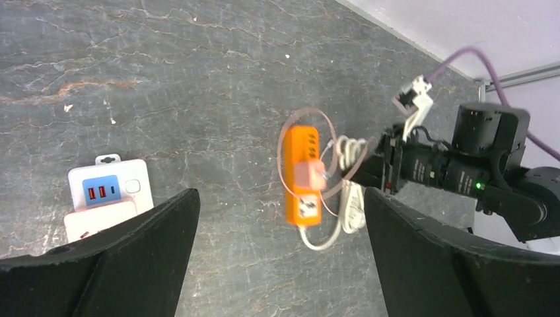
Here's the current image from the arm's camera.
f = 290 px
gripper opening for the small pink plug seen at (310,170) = 4 cm
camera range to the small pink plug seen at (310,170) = 44 cm
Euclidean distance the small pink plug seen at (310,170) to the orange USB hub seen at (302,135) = 6 cm
